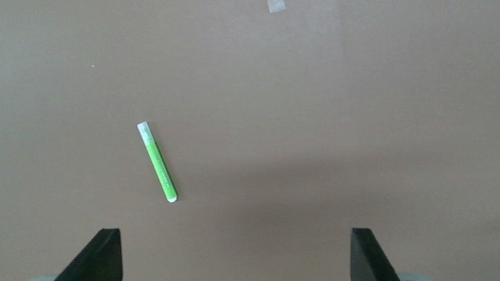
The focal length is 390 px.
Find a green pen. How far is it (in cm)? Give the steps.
Pixel: (143, 128)
Edges: (141, 123), (174, 201)
Size in the image = sqrt((174 - 141)**2 + (201 - 123)**2) = 85 px
Physical size ~ 13.3 cm
Depth = focal length * physical size / size in the image = 390 * 13.3 / 85 = 61.0 cm
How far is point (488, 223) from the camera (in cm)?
56.4
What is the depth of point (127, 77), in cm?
60.6
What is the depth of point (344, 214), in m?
0.58
